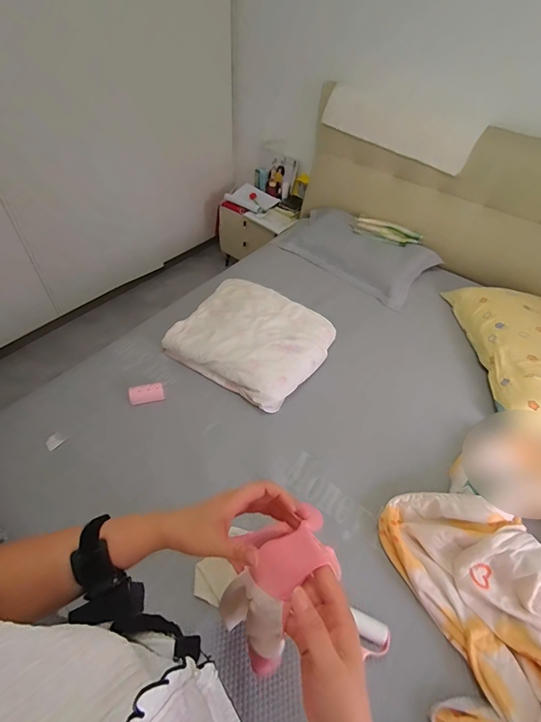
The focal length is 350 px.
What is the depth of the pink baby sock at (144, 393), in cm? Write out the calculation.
Endpoints: (128, 397), (164, 390)
Actual size ≈ 11.9 cm
Size in the image = √((164 − 128)² + (397 − 390)²) = 37 px
Depth = focal length × actual size ÷ size in the image = 350 × 11.9 ÷ 37 = 112.6 cm
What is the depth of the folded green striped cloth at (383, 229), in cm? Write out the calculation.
Endpoints: (353, 221), (422, 241)
Actual size ≈ 34.6 cm
Size in the image = √((422 − 353)² + (241 − 221)²) = 72 px
Depth = focal length × actual size ÷ size in the image = 350 × 34.6 ÷ 72 = 168.2 cm
